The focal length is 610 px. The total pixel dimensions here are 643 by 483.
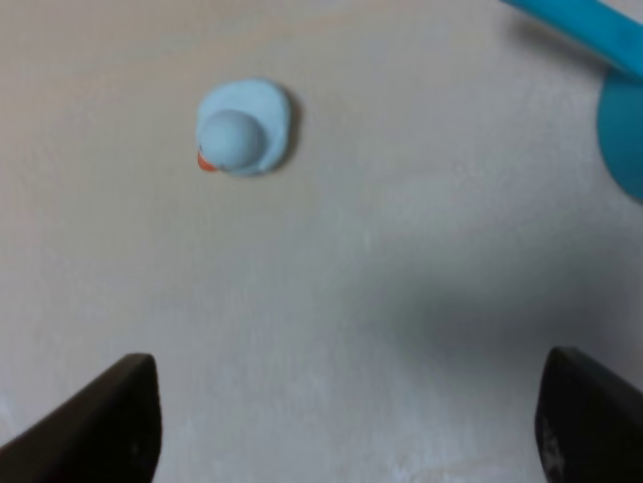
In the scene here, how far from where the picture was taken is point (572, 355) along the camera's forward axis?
10.2 centimetres

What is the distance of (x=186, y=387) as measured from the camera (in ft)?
1.110

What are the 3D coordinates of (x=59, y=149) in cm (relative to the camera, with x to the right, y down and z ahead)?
(-13.6, -4.6, 32.1)

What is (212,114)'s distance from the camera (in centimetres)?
30.2

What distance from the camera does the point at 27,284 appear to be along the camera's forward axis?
0.325 m

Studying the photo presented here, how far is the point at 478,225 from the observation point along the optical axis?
345 millimetres

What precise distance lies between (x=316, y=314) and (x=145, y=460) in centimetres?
24.1

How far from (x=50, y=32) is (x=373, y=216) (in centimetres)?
19.3

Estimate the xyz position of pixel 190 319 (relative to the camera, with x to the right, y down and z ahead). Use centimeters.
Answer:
(-7.1, 4.4, 33.5)

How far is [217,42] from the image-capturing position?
324mm

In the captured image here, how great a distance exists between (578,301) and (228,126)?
0.222 m

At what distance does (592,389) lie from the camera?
0.092m

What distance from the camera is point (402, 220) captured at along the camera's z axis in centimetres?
34.1

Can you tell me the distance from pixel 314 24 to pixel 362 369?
0.627ft

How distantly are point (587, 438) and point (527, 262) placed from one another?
26.9 centimetres

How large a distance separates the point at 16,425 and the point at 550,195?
0.318m

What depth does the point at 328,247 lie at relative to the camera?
338 mm

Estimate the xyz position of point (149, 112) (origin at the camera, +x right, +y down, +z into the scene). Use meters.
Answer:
(-0.090, -0.066, 0.323)
